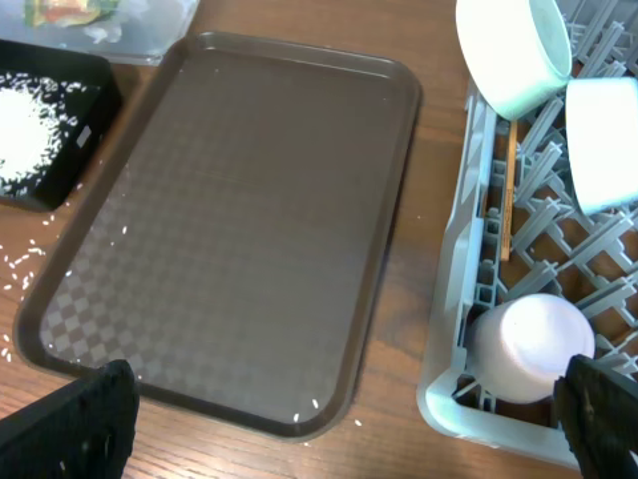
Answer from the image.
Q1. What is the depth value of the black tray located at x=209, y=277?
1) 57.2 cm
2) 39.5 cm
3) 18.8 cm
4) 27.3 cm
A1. 2) 39.5 cm

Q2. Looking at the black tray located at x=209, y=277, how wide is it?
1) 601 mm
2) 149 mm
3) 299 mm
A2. 3) 299 mm

